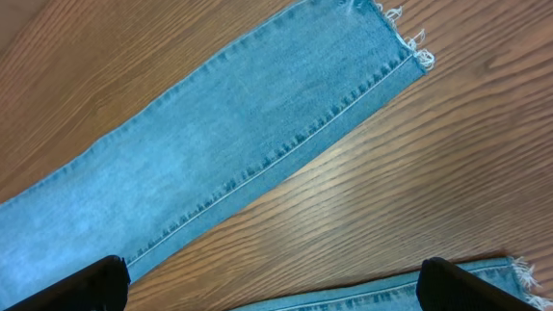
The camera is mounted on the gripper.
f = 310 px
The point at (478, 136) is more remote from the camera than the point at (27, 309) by 0.223 m.
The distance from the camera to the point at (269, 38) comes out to 0.336 m.
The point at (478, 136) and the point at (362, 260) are 0.161 m apart.
